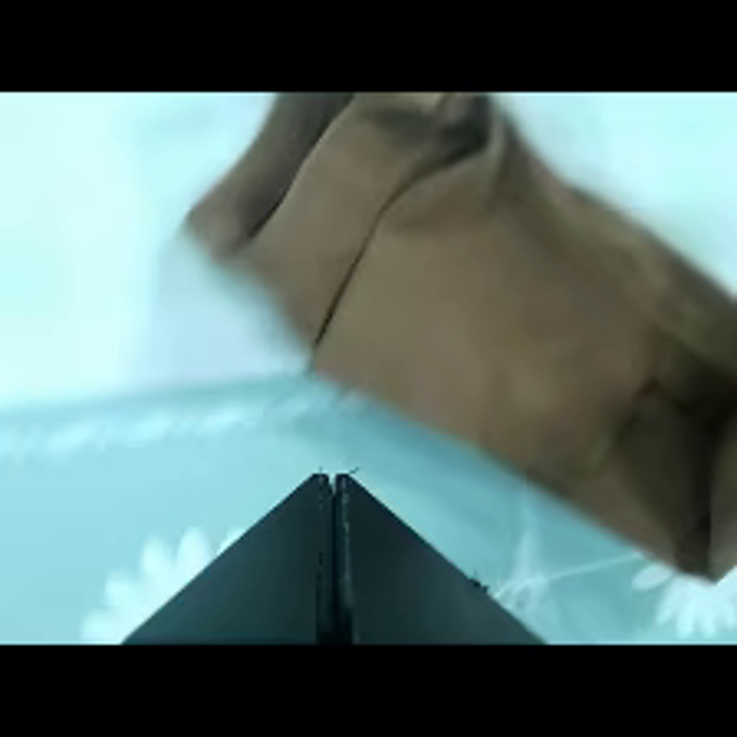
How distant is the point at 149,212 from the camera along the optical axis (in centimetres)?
36.5

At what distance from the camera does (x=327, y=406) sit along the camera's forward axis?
15.46 inches

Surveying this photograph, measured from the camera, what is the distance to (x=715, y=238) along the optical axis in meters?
0.493

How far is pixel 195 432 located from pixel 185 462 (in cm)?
1.4

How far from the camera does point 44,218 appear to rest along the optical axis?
1.142 feet

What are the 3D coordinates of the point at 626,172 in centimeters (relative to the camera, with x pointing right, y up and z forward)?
(16.9, 12.4, 47.0)

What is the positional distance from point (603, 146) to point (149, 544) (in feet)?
1.111

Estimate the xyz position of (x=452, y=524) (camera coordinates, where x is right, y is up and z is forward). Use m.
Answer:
(0.057, -0.075, 0.415)

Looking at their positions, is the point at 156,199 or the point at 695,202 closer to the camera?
the point at 156,199

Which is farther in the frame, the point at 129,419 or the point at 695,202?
the point at 695,202

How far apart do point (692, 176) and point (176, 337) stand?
33.5cm

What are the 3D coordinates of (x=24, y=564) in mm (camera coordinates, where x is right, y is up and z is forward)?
(-136, -78, 338)

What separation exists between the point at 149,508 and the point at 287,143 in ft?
0.617

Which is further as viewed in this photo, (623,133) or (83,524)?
(623,133)

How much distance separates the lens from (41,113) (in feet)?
1.144

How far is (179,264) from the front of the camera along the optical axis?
0.369 meters

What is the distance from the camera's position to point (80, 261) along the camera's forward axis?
353 mm

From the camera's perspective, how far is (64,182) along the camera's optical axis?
1.155ft

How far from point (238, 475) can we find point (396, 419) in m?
0.087

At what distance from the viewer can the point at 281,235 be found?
38.0cm

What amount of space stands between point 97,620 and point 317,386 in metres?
0.147
